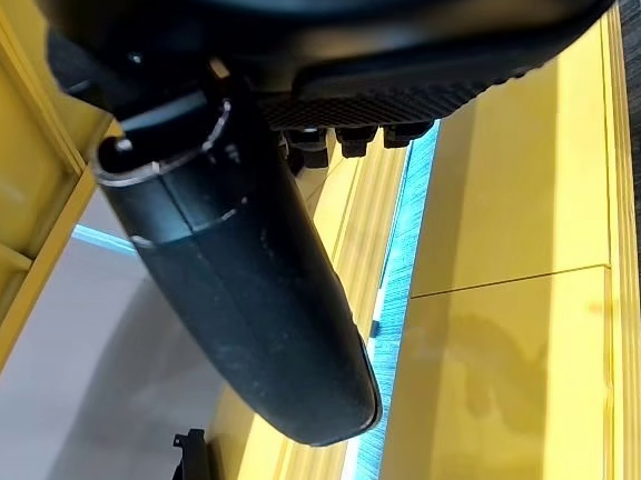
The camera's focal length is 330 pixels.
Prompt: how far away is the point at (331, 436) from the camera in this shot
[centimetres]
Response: 9.8

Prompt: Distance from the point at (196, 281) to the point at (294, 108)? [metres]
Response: 0.041

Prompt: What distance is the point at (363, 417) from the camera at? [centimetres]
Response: 10.0

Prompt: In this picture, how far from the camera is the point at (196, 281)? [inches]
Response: 2.5

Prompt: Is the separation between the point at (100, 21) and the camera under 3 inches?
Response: Yes.

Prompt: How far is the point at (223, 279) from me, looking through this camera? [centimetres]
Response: 6.3

